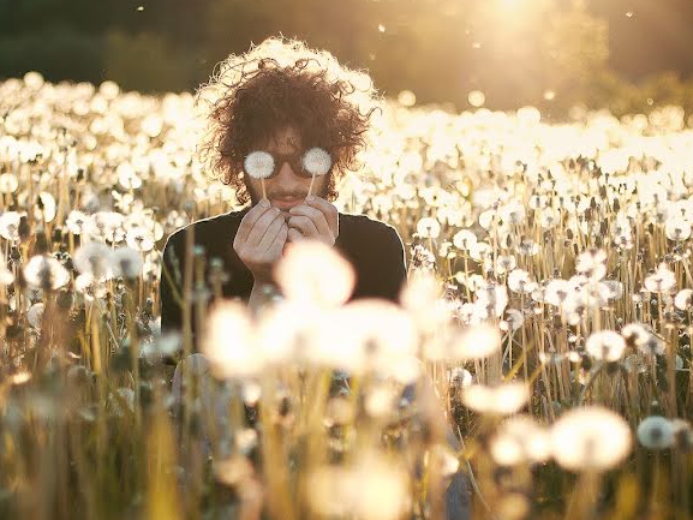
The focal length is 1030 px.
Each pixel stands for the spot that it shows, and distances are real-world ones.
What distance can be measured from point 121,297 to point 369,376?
2.02 meters

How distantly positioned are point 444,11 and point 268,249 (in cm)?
3268

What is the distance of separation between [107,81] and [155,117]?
19.2 metres

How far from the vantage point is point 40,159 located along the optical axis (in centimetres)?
571

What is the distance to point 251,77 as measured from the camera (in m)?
4.10

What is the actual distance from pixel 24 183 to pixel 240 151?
2733 millimetres

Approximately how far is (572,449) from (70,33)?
142ft

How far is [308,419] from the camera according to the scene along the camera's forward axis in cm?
215

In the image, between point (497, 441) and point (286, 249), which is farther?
point (286, 249)

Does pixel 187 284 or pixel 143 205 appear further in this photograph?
pixel 143 205

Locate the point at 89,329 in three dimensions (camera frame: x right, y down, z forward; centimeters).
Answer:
(-82, 22, 322)

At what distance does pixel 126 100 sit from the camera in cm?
1436

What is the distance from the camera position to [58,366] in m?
2.29

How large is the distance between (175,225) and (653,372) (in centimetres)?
280

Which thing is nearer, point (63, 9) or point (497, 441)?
point (497, 441)

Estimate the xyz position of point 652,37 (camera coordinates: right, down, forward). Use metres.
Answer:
(13.12, -9.53, 45.42)

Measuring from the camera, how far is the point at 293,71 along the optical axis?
404cm

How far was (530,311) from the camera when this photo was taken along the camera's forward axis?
3743 millimetres

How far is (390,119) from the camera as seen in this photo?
44.2 feet

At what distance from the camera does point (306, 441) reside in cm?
209

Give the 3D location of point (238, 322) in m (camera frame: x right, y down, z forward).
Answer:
(-0.19, 0.11, 1.81)

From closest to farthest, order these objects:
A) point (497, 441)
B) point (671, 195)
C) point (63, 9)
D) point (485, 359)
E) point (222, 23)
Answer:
1. point (497, 441)
2. point (485, 359)
3. point (671, 195)
4. point (222, 23)
5. point (63, 9)

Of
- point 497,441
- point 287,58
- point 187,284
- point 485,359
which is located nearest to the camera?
point 497,441
